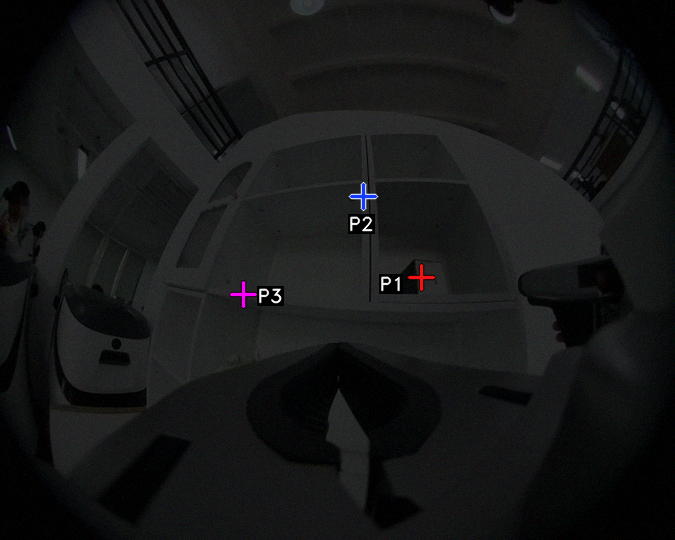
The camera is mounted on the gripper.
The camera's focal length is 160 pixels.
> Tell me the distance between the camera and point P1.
The photo places point P1 at a depth of 302 mm.
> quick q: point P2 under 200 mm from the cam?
no
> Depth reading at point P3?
Point P3 sits 322 mm from the camera.
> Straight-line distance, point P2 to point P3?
A straight line from point P2 to point P3 would be 358 mm long.
